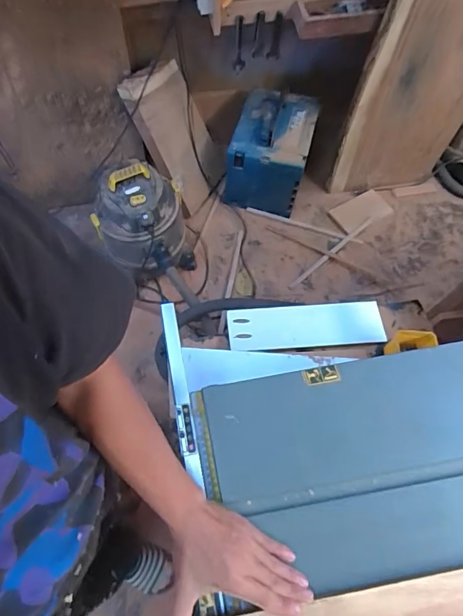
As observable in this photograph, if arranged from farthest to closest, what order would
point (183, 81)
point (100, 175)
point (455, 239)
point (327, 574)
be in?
point (455, 239) > point (183, 81) > point (100, 175) > point (327, 574)

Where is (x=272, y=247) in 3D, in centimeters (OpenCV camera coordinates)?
(16.5, -26.8, 181.7)

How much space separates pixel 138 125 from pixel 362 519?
4.753ft

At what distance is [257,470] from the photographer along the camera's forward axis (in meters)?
0.61

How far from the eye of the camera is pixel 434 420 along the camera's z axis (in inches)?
25.37

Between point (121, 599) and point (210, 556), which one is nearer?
point (210, 556)

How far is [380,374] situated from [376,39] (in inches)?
52.26

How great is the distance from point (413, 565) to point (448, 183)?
198.3 centimetres

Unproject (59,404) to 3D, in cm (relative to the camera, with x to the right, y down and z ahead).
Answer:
(-18.6, 10.2, 44.0)

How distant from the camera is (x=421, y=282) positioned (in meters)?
1.83

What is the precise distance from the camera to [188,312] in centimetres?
140.7

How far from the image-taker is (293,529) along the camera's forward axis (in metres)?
0.58

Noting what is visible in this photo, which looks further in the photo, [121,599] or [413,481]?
[121,599]

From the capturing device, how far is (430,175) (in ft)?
6.95

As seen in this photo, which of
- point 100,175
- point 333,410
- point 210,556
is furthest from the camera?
point 100,175

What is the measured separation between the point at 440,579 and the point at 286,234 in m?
1.46

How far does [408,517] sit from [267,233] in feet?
4.62

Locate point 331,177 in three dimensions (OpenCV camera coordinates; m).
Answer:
(0.471, -0.644, 2.045)

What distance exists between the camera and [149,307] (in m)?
1.66

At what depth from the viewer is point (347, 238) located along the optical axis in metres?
1.88

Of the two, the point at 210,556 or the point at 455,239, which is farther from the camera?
the point at 455,239

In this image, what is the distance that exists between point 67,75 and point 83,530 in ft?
5.15

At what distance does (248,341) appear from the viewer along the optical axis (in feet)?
3.23
